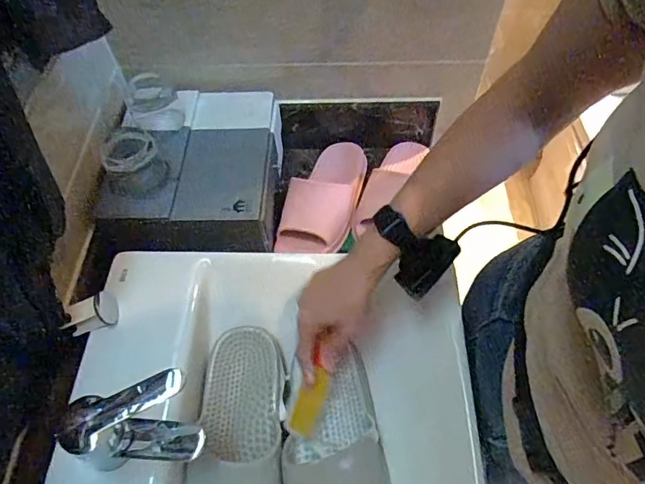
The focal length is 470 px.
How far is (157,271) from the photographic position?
57.4 cm

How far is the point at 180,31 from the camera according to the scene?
0.659 metres

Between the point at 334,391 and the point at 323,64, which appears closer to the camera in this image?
the point at 334,391

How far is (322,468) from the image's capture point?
0.442 metres

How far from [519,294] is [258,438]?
308 millimetres

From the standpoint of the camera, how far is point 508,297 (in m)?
0.435

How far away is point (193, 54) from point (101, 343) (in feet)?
1.402

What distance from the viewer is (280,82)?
0.731m

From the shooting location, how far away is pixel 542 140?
1.351ft

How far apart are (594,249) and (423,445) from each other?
399 mm

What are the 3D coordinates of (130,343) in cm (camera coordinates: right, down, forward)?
(-21.9, 11.6, 53.2)

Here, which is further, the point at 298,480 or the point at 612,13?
the point at 298,480

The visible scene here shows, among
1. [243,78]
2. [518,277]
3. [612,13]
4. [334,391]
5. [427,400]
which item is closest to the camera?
[612,13]

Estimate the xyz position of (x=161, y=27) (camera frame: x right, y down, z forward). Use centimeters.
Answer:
(-23.1, -30.8, 66.8)

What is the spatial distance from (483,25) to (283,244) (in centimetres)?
42.5

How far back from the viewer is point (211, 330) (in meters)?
0.559

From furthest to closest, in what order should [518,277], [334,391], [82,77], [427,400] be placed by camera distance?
[82,77], [427,400], [334,391], [518,277]

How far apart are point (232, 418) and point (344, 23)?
54.2 centimetres

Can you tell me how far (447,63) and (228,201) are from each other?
1.281ft

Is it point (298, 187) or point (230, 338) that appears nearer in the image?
point (230, 338)

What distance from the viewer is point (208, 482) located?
1.509 ft

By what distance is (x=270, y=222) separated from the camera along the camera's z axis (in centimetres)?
64.1

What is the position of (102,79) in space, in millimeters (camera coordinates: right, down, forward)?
(-315, -233, 666)
